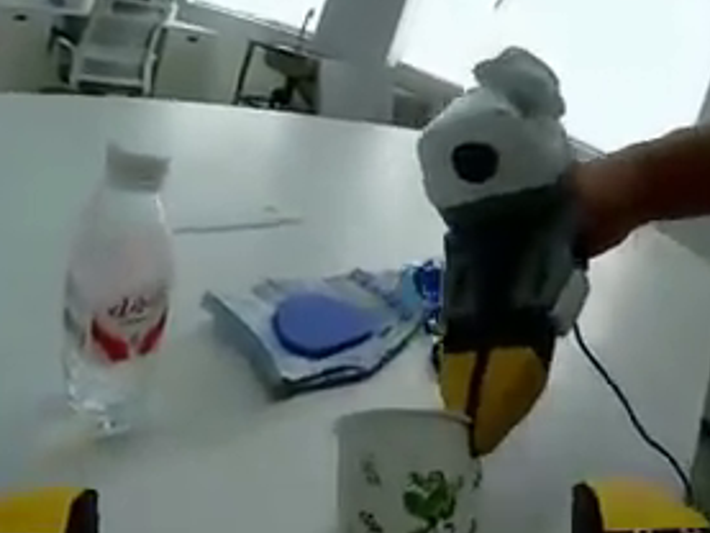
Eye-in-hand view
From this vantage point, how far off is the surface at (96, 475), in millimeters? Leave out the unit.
264
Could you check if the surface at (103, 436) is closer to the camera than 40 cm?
yes
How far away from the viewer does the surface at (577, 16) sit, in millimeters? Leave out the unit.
2343
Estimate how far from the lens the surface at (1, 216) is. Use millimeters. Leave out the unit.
464
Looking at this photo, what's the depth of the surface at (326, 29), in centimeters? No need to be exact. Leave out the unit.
328
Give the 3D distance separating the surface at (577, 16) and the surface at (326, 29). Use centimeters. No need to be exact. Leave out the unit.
164
